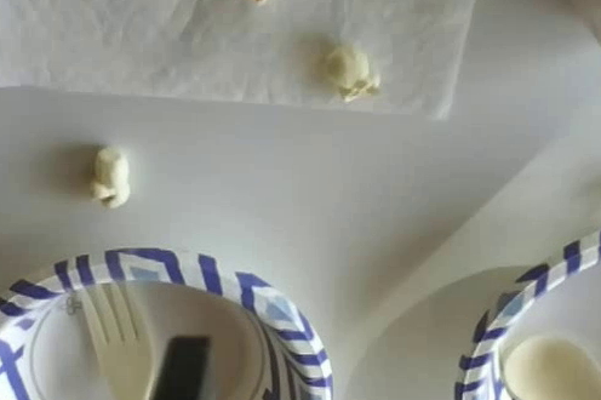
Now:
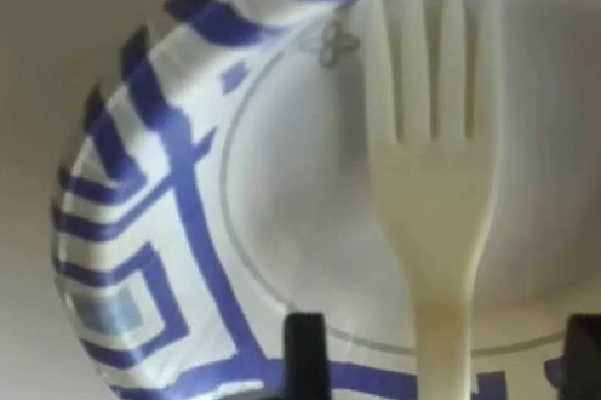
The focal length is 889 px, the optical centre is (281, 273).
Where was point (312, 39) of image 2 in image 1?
[62, 304]
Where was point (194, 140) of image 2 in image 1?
[13, 350]
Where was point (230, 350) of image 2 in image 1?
out of view
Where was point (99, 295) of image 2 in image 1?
out of view
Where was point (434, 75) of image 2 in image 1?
[117, 314]
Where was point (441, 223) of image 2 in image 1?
[131, 378]
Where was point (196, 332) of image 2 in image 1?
out of view
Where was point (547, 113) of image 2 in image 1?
[172, 326]
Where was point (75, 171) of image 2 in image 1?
out of view
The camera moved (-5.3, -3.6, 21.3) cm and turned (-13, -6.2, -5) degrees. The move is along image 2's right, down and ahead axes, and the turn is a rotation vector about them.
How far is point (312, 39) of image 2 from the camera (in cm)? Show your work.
Same point in image 1: (62, 304)
Lens distortion: small
Corrected for the turn = (62, 304) rotated by (13, 6.2, 5) degrees = (166, 86)
Disparity in x = 166 - 312 = -146 px
Pixels from centre = 166 - 281 = -115 px
Depth = (focal length · move right - pixels from centre · move ahead) / disparity = (889 · (-5.3) - (-115) · 21.3) / (-146) = (-4711.7 - (-2449.5)) / (-146) = -2262.2 / (-146) = 15.5 cm
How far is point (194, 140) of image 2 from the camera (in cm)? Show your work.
Same point in image 1: (13, 350)
Lens distortion: small
Corrected for the turn = (13, 350) rotated by (13, 6.2, 5) degrees = (117, 129)
Disparity in x = 117 - 194 = -77 px
Pixels from centre = 117 - 281 = -164 px
Depth = (focal length · move right - pixels from centre · move ahead) / disparity = (889 · (-5.3) - (-164) · 21.3) / (-77) = (-4711.7 - (-3493.2)) / (-77) = -1218.5 / (-77) = 15.8 cm
